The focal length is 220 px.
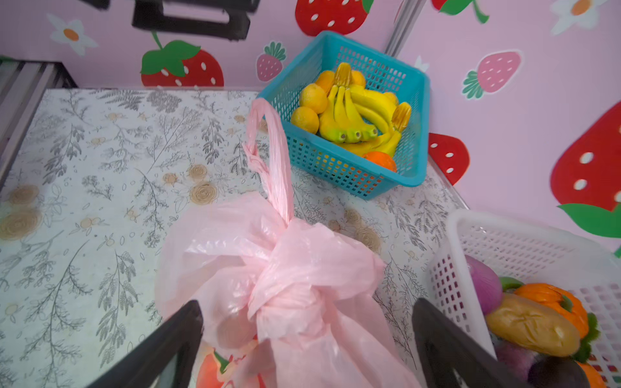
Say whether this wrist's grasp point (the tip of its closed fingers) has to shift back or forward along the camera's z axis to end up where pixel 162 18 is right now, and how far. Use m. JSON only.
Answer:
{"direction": "forward", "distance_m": 0.061}

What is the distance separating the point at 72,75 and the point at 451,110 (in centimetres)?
78.7

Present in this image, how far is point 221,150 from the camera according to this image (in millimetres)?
386

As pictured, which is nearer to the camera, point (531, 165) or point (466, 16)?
point (531, 165)

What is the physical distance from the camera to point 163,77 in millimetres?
481

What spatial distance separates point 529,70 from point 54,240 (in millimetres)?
716

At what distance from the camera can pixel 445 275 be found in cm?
27.7

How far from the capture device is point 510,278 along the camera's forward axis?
34.3 centimetres

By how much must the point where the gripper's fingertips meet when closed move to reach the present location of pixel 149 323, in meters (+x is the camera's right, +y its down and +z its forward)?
(-0.169, 0.087, 0.142)

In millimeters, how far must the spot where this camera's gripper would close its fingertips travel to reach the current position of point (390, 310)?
258

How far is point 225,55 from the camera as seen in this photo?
0.484 meters

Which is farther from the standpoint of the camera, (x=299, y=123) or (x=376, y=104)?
(x=376, y=104)

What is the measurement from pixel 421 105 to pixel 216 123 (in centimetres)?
39.6

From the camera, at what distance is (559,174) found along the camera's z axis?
1.113 ft

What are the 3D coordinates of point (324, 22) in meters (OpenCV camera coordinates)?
(0.040, -0.356, 0.496)

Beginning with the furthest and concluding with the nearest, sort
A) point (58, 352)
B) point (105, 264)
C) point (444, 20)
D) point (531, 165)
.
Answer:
1. point (444, 20)
2. point (531, 165)
3. point (105, 264)
4. point (58, 352)

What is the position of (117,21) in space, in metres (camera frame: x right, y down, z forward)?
(-0.338, -0.281, 0.388)

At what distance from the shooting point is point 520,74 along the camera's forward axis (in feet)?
1.207

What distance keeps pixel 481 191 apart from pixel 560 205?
111 millimetres

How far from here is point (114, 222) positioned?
0.284 m

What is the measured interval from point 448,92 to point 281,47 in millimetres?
390

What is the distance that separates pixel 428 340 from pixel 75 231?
14.97 inches

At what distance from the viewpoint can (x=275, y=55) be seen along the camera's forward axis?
1.701ft

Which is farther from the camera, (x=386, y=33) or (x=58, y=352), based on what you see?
(x=386, y=33)

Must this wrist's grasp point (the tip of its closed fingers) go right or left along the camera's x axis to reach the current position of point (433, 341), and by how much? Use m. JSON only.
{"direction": "right", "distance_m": 0.047}

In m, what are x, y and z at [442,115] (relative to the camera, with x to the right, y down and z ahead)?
(0.312, -0.158, 0.498)

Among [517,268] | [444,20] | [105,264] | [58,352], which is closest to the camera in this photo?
[58,352]
